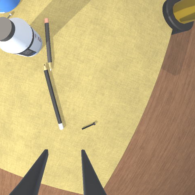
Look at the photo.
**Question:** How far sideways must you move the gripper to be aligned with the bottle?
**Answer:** 6.8 centimetres to the left

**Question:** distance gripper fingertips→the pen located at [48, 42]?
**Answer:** 23.3 centimetres

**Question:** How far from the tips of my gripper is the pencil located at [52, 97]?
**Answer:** 19.7 centimetres

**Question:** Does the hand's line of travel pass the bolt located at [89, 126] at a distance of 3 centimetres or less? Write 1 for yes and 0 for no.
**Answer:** 0

